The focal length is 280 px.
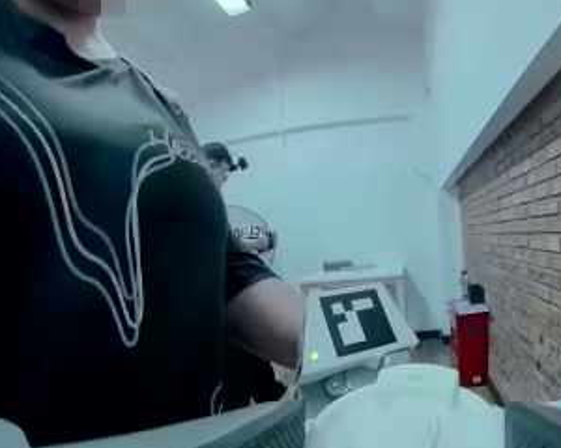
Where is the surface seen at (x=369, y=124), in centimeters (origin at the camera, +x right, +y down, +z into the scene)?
(73.7, -92.0, 243.2)

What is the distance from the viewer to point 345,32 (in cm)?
258.2

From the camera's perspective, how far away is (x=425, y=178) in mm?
2187

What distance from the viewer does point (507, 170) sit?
0.920m

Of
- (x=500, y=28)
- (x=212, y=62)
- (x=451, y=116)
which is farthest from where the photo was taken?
(x=212, y=62)

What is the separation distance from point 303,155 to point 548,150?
2.204m

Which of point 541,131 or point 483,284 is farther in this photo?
point 483,284

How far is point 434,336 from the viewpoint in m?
2.065

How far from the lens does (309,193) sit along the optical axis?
262.8cm

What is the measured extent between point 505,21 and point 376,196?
188.1 cm

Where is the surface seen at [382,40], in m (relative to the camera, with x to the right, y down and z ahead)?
(0.821, -1.818, 2.427)

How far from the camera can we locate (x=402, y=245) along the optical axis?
2.233m

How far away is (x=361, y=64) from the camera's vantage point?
2.497 meters

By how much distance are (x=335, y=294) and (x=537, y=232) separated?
0.922 m

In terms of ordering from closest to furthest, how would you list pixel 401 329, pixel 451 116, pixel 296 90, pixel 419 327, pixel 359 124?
pixel 401 329
pixel 451 116
pixel 419 327
pixel 359 124
pixel 296 90

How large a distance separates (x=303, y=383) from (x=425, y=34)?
9.685ft

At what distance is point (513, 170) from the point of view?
0.863 metres

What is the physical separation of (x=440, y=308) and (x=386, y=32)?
8.874 ft

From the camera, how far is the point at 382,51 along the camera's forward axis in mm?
2422

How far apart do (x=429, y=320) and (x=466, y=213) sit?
3.331 feet

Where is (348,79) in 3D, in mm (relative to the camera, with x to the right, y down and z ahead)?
(547, -1380, 2540)

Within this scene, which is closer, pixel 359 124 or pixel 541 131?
pixel 541 131

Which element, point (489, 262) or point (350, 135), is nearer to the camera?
point (489, 262)
